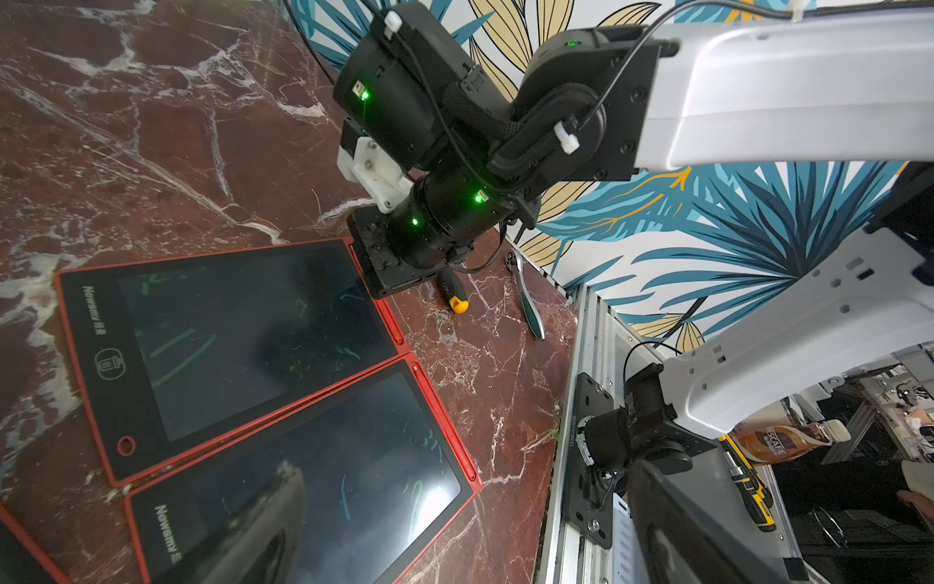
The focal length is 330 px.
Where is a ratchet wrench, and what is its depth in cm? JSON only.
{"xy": [529, 303], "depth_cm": 49.7}
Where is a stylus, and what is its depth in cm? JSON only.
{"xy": [443, 419], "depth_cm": 33.4}
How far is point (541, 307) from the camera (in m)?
0.538
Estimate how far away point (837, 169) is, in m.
0.436
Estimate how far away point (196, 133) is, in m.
0.335
